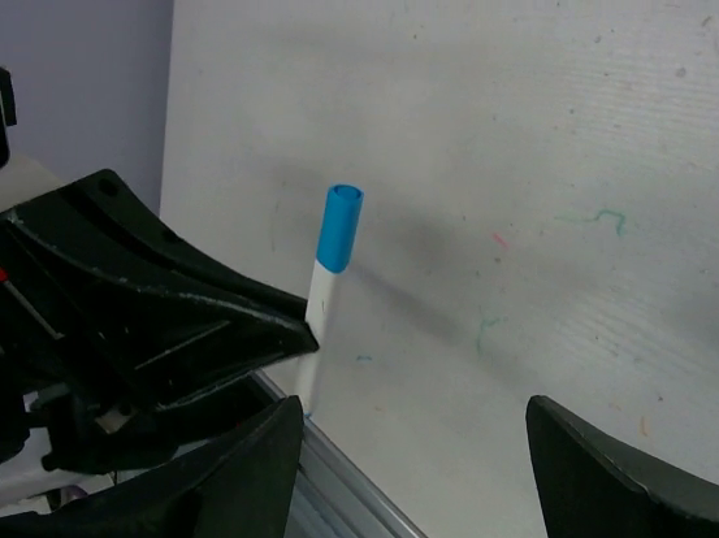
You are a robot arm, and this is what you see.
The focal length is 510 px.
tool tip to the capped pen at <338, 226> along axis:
5.3 cm.
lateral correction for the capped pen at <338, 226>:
Left by 2.6 cm.
